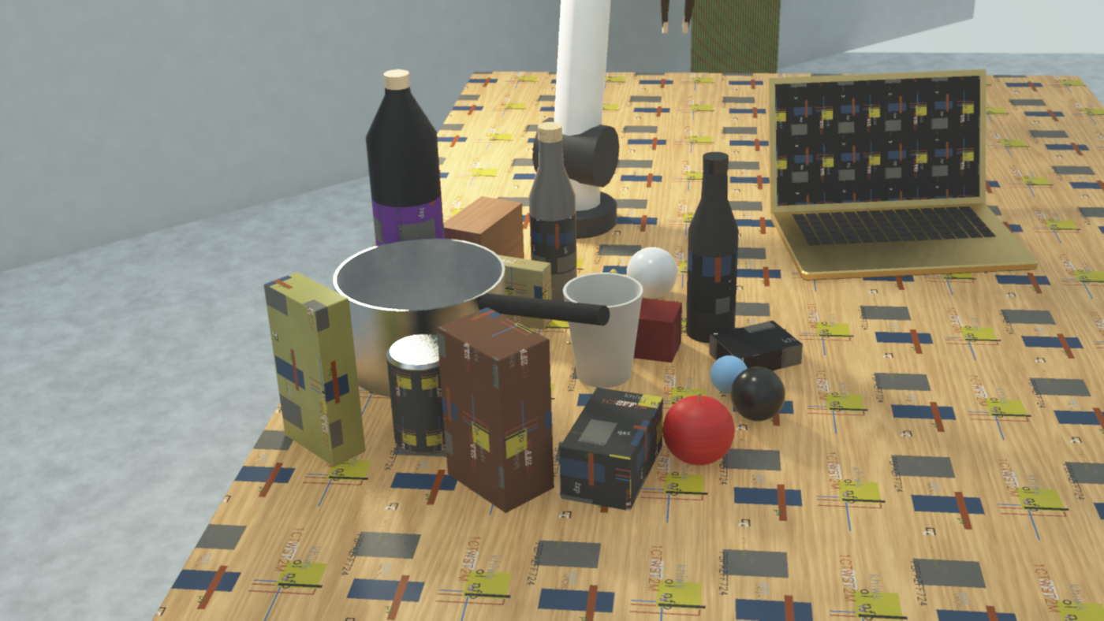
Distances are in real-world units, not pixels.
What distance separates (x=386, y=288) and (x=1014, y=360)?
76.1 cm

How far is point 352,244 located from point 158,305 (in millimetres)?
639

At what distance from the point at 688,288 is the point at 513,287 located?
0.22m

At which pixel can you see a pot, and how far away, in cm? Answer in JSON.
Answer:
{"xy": [427, 286], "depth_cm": 163.6}

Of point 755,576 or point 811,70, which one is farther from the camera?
point 811,70

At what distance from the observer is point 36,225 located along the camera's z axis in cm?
396.9

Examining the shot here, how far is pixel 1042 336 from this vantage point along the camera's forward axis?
5.180 ft

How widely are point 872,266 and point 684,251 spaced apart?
0.853ft

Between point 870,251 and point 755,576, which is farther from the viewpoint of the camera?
point 870,251

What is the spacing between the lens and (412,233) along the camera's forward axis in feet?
5.29

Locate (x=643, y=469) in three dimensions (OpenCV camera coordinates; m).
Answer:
(0.092, 0.160, 1.311)

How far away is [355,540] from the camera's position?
4.110ft

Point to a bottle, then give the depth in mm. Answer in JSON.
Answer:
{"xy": [712, 255], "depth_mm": 1535}

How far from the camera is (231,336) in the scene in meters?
3.54

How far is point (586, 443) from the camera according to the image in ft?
4.20

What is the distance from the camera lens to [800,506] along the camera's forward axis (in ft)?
4.21

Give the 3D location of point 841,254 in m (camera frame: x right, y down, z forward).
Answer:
(0.397, -0.077, 1.781)

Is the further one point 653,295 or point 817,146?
point 817,146

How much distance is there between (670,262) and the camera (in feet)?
5.48
